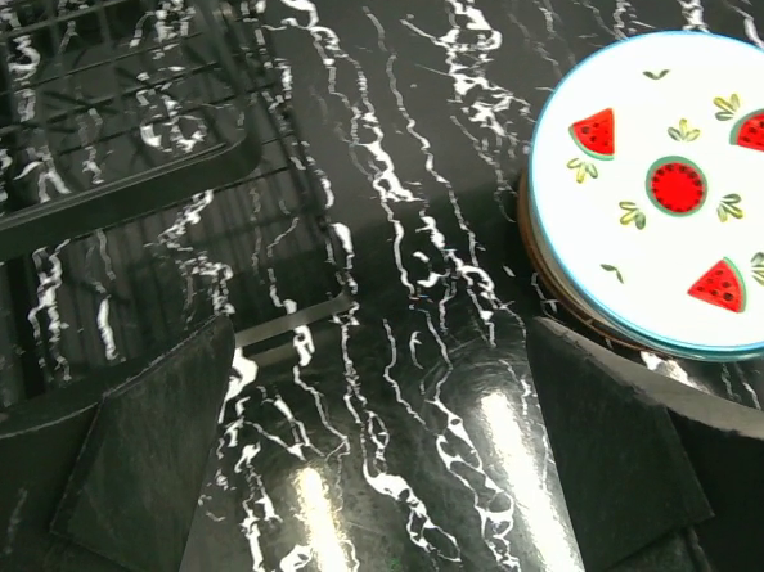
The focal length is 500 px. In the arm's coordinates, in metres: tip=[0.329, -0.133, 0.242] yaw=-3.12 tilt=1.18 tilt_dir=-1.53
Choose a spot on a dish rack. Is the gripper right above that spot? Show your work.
Dish rack: pixel (149, 193)
Spot straight below the gripper: (394, 392)
Error right in the picture ≈ -0.073 m
Error up in the picture ≈ 0.041 m
Picture right, in the arm's axes = (cos(yaw), sin(yaw)) = (cos(-3.12), sin(-3.12)) = (-1.000, -0.022)
Picture up, in the arm's axes = (-sin(yaw), cos(yaw)) = (0.022, -1.000)
Move = error right * picture right + error up * picture up = -0.073 * (-1.000, -0.022) + 0.041 * (0.022, -1.000) = (0.074, -0.039) m
New position = tip + move = (0.329, -0.133) + (0.074, -0.039) = (0.403, -0.172) m
Length of the move = sqrt(0.074^2 + (-0.039)^2) = 0.084 m
Lined up (within 0.02 m)? 0.084 >= 0.02, so no
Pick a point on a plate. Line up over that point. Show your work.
Plate: pixel (664, 163)
Spot straight below the gripper: (394, 392)
Error right in the picture ≈ 0.172 m
Error up in the picture ≈ 0.136 m
Picture right, in the arm's axes = (cos(yaw), sin(yaw)) = (cos(-3.12), sin(-3.12)) = (-1.000, -0.022)
Picture up, in the arm's axes = (-sin(yaw), cos(yaw)) = (0.022, -1.000)
Move = error right * picture right + error up * picture up = 0.172 * (-1.000, -0.022) + 0.136 * (0.022, -1.000) = (-0.169, -0.140) m
New position = tip + move = (0.329, -0.133) + (-0.169, -0.140) = (0.160, -0.273) m
Length of the move = sqrt((-0.169)^2 + (-0.140)^2) = 0.219 m
Lined up to begin with (within 0.02 m)? 0.219 >= 0.02, so no
